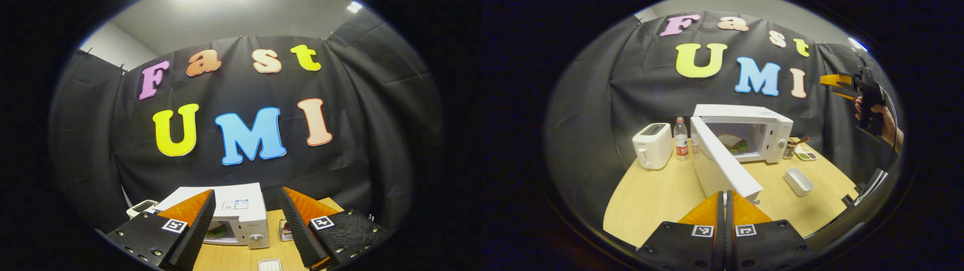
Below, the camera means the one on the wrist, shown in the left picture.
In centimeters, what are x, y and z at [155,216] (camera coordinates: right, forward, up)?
(-6.5, 6.5, -6.9)

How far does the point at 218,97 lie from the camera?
2.274ft

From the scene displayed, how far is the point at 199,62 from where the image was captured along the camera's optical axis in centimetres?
69.6

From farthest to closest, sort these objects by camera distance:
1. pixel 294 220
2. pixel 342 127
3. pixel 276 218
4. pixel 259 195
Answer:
pixel 342 127 → pixel 276 218 → pixel 259 195 → pixel 294 220

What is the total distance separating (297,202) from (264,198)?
0.629 meters

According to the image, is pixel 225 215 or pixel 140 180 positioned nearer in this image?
pixel 225 215

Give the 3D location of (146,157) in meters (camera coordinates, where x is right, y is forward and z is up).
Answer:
(-0.595, 0.668, -0.155)

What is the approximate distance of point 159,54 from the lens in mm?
1516

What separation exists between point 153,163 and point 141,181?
0.199m

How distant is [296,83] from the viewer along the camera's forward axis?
0.685 m

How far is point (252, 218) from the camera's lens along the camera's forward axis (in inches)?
11.88

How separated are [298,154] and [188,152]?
1.955 ft

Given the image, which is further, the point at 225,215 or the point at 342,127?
the point at 342,127

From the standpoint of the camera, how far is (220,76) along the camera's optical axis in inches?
27.33

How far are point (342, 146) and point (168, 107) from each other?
1085mm

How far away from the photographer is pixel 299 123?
0.677m

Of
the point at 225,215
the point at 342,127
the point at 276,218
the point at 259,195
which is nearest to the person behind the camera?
the point at 225,215

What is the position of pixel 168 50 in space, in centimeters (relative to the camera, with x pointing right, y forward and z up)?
(-121.5, 149.9, 157.1)

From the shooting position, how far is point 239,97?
0.690 m

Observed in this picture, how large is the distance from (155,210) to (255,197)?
383 millimetres

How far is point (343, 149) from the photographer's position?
61.7 cm

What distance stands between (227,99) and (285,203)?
660mm

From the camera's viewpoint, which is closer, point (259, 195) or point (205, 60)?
point (259, 195)
